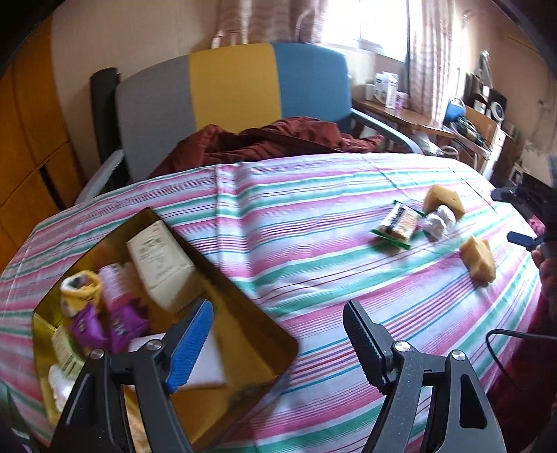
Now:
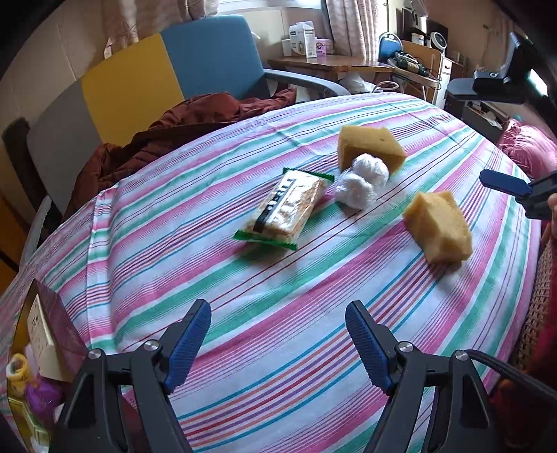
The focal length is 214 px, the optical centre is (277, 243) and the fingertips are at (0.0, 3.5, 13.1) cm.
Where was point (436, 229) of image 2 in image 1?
[479, 256]
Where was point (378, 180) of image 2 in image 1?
[449, 224]
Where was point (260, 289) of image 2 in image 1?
[387, 266]
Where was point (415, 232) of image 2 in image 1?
[465, 260]
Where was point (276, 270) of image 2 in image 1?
[395, 258]
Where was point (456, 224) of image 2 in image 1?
[489, 258]
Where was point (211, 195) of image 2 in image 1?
[344, 201]
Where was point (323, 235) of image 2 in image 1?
[418, 247]
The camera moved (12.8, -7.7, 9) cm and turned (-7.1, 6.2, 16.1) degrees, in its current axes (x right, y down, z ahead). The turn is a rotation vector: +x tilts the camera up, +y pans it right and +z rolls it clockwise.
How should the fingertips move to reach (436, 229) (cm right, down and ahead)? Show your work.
Match in image 1: (479, 256)
Lens distortion: too large to triangulate
Estimated depth ≈ 15.0 cm
Right of the camera ≈ 14.0 cm
Down from the camera ≈ -1.2 cm
From the fingertips = (right, down, depth) − fingertips = (14.0, -1.2, 15.0) − (0.0, 3.5, 13.1) = (14.0, -4.7, 1.9) cm
Between the fingers? no
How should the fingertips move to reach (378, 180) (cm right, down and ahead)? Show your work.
Match in image 1: (449, 224)
Lens distortion: too large to triangulate
Estimated depth ≈ 20.1 cm
Right of the camera ≈ 10.7 cm
Down from the camera ≈ -6.6 cm
From the fingertips = (right, down, depth) − fingertips = (10.7, -6.6, 20.1) − (0.0, 3.5, 13.1) = (10.7, -10.1, 7.0) cm
Between the fingers? no
